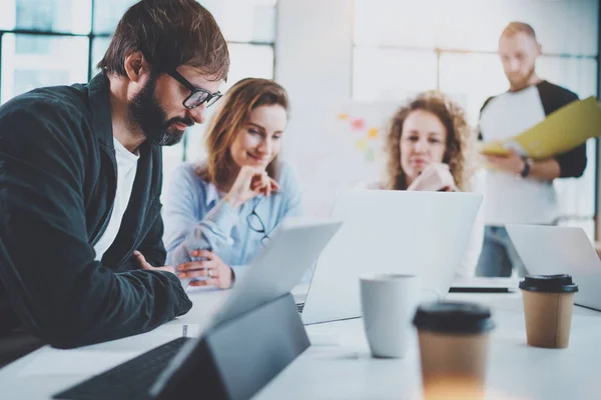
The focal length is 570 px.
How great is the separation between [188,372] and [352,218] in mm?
507

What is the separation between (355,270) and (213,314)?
1.64 feet

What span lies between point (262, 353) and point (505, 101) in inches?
147

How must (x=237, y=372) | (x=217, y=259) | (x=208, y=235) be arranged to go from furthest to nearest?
(x=208, y=235)
(x=217, y=259)
(x=237, y=372)

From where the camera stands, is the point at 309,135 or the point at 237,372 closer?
the point at 237,372

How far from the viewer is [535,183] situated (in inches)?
148

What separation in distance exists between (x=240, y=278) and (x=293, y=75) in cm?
365

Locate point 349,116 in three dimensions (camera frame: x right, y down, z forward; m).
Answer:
(0.34, -0.58, 3.97)

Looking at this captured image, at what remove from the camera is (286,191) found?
101 inches

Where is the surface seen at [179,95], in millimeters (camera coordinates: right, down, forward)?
(-305, -265, 1443)

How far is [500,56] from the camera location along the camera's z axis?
422 centimetres

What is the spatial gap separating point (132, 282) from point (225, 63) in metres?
0.65

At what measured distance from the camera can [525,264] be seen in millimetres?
1372

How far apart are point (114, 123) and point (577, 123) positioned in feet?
9.04

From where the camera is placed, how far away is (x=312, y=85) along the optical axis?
4.13m

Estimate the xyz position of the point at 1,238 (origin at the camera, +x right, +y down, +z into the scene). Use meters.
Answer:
(-0.51, 0.07, 0.98)

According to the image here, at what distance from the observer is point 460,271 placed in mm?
2174

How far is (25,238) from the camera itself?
0.95 metres

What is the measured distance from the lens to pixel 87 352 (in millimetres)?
863

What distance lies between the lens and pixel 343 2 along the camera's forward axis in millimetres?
4207

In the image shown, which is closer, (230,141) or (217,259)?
(217,259)

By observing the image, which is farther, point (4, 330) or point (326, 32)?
point (326, 32)

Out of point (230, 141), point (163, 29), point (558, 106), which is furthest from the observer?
point (558, 106)
